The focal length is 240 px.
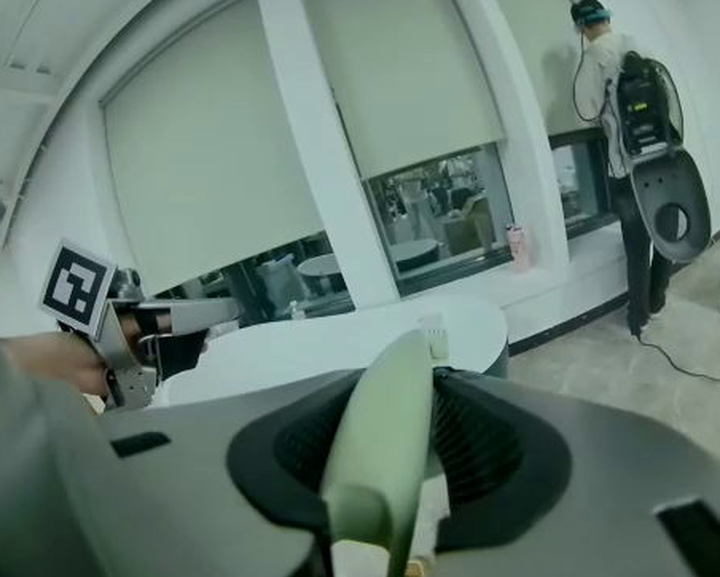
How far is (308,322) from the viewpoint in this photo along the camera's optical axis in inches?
45.65

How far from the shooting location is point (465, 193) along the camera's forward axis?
1.234m

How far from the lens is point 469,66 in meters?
0.808

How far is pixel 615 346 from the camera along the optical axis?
81.2 cm

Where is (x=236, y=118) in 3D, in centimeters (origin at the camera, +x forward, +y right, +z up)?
(104.3, -68.7, 85.6)

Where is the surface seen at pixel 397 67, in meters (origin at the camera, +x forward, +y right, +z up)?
(0.869, 0.143, 1.058)

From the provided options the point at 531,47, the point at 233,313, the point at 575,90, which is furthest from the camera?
the point at 531,47

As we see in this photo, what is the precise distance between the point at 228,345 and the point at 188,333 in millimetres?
997

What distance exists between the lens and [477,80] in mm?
829

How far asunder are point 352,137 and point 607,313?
68.77 inches

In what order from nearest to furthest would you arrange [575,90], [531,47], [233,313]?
[233,313] → [575,90] → [531,47]

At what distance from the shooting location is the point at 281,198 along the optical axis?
1.160 meters

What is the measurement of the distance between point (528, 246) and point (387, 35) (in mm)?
1296

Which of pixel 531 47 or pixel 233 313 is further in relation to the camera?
pixel 531 47

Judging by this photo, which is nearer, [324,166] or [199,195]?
[324,166]

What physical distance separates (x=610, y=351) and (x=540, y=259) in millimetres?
612

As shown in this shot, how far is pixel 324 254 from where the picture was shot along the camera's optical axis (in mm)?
1559

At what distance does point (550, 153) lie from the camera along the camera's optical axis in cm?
76.0

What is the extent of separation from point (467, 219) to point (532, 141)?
58.7 cm

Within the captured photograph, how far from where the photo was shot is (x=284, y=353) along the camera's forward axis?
1151 mm

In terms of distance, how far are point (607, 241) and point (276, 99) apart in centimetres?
199.1

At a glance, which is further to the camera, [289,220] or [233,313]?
[289,220]

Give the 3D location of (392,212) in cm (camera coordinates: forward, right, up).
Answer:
(133.1, 18.2, 43.4)
